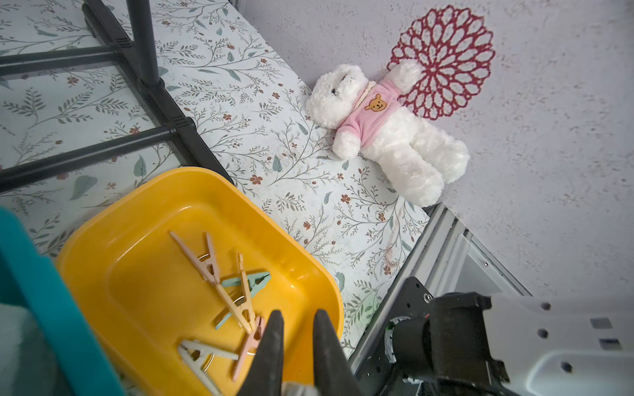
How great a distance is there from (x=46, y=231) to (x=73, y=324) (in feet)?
0.505

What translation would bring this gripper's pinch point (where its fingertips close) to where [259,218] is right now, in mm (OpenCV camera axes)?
(-50, -26, 168)

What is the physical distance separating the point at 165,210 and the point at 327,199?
0.234 meters

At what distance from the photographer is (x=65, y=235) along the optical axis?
22.9cm

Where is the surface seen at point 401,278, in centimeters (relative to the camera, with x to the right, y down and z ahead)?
(16.2, 12.5, 35.9)

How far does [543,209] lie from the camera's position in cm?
38.3

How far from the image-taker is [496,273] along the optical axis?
1.471ft

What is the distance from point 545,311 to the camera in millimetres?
156

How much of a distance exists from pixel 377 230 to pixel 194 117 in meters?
0.355

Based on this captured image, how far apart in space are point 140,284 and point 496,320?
12.93 inches

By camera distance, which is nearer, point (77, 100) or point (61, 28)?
point (77, 100)

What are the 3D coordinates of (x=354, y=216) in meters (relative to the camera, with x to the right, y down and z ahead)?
(0.091, 0.034, 0.383)

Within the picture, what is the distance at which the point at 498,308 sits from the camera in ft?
0.580

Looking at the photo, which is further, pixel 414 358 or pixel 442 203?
pixel 442 203

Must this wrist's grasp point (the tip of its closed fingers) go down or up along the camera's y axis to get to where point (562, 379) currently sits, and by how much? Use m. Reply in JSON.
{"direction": "down", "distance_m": 0.059}

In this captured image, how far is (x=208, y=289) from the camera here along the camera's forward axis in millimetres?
255

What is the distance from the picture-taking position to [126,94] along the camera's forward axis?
332mm

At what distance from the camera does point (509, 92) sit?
347 millimetres

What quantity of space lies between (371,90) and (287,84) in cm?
18.2

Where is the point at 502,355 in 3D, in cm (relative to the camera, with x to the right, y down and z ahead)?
(14.9, 11.1, 16.4)

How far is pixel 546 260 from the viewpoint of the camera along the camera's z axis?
41.4 centimetres

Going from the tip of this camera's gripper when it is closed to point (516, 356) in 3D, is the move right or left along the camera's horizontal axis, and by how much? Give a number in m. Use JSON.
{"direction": "right", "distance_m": 0.153}

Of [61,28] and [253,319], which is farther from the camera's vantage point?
[61,28]

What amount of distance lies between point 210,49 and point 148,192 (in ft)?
1.150

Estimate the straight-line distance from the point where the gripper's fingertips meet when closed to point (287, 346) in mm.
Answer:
195

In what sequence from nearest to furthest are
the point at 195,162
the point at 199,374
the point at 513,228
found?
the point at 199,374 < the point at 195,162 < the point at 513,228

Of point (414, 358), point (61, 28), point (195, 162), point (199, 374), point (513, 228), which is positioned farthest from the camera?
point (513, 228)
